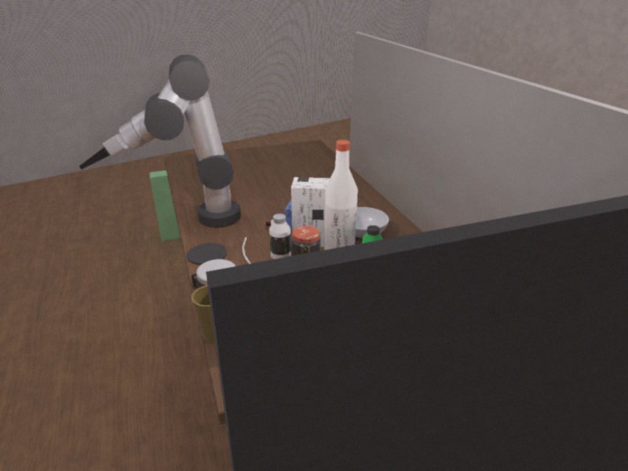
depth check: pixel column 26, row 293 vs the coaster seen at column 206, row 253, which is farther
As for pixel column 26, row 293 and the coaster seen at column 206, row 253, the farther away is pixel column 26, row 293.

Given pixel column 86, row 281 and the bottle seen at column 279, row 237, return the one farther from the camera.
In terms of distance to the camera, between pixel column 86, row 281 and the bottle seen at column 279, row 237 the larger belongs to pixel column 86, row 281.

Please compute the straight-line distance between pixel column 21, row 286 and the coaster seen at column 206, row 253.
The straight-line distance between pixel column 21, row 286 and the coaster seen at column 206, row 253 is 1.62m.

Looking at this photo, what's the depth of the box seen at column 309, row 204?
The range from the camera to the box seen at column 309, row 204 is 1.21m.

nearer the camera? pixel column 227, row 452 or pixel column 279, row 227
In the depth comparison of pixel column 227, row 452 and pixel column 279, row 227, the closer one is pixel column 279, row 227.

